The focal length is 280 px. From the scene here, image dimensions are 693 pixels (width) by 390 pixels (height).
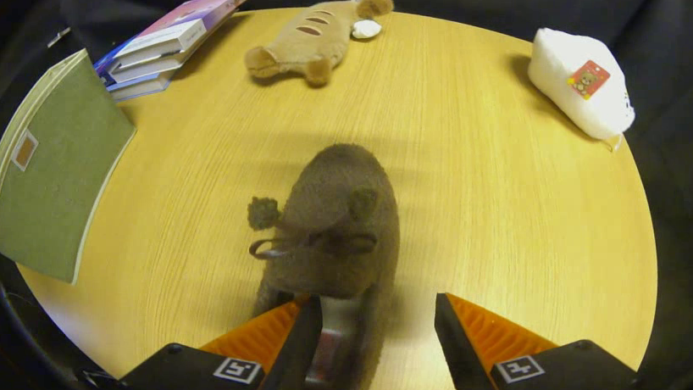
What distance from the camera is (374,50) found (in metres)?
0.352

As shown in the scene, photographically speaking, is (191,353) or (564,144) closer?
(191,353)

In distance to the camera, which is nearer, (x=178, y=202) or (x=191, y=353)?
(x=191, y=353)

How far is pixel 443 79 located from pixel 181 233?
0.372 m

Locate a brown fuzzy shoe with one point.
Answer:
[335,229]

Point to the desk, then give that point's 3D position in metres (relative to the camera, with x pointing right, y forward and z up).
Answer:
(512, 211), at (0.156, 0.229, -0.019)

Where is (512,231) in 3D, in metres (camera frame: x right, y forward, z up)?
(0.150, 0.221, -0.040)

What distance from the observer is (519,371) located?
5.6 centimetres

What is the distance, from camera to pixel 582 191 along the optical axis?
8.90 inches

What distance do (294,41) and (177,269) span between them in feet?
1.041

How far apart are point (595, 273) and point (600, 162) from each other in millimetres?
165

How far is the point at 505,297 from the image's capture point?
19.8 centimetres

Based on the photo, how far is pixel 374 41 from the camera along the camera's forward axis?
0.363 metres

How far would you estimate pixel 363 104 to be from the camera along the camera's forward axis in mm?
302

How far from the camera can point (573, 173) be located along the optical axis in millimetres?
237

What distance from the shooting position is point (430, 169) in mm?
257

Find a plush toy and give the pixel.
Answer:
[309, 43]

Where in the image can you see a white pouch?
(580, 92)

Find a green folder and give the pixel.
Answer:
(54, 169)

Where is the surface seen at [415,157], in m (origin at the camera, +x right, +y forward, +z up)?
(0.067, 0.265, 0.043)

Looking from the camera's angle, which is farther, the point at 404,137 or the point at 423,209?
the point at 404,137

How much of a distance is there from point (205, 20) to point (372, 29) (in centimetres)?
26.3
